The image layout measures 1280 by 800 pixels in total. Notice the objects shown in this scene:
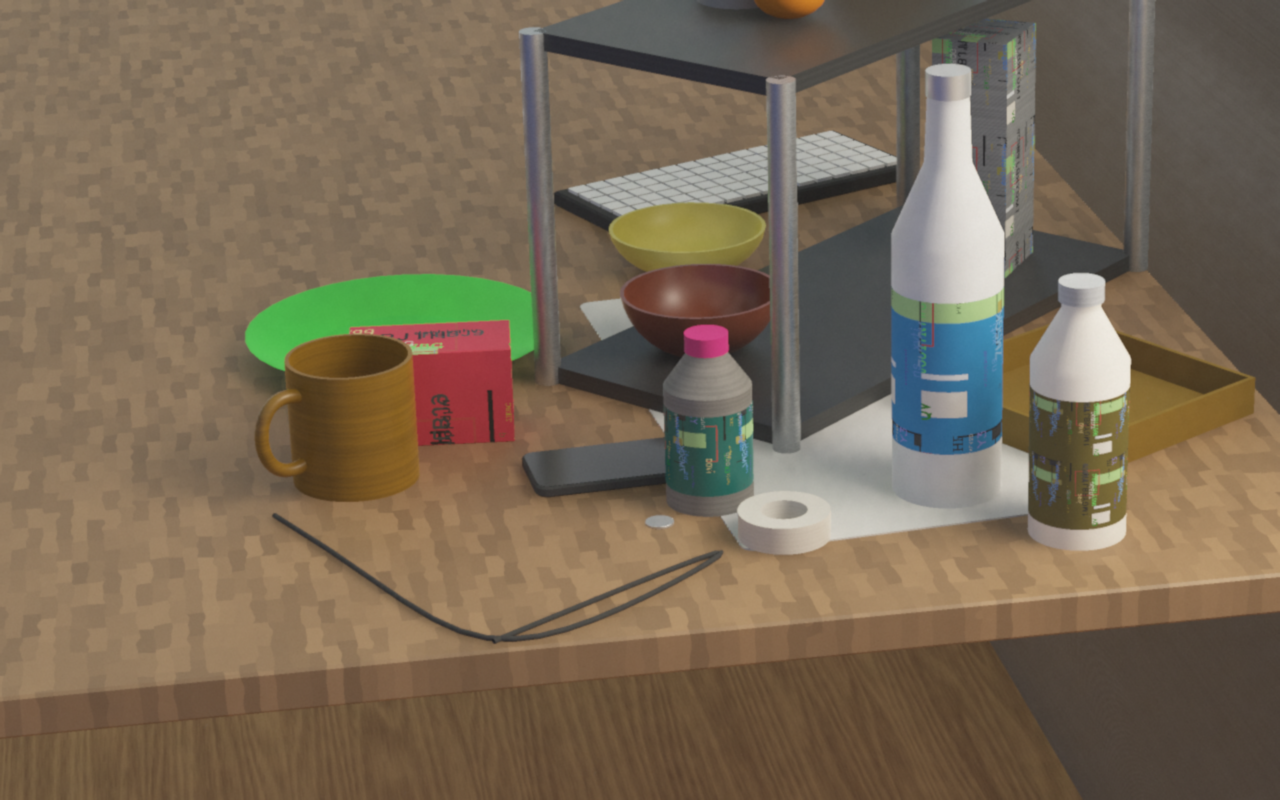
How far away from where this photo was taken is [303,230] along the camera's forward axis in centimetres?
284.0

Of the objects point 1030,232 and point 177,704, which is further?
point 1030,232

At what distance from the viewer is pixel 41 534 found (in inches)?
88.50

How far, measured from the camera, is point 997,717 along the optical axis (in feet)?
12.950

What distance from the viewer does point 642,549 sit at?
219.3 centimetres

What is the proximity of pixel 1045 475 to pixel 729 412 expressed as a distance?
219 millimetres

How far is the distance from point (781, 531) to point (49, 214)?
995 millimetres

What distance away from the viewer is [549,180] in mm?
2418

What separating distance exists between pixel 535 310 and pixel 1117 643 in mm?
1291

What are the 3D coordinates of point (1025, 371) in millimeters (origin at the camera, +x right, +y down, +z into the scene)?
(292, -22, 2463)

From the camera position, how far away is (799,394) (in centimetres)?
232.8

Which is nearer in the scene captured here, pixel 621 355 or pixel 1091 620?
pixel 1091 620

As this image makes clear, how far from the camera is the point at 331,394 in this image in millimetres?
2254

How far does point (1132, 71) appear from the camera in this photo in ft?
8.564

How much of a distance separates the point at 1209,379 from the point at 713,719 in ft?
5.413

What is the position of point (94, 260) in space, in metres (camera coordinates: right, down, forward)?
(-0.466, -0.119, 2.783)

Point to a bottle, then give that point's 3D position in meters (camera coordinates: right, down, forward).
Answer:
(947,316), at (0.206, -0.056, 2.185)
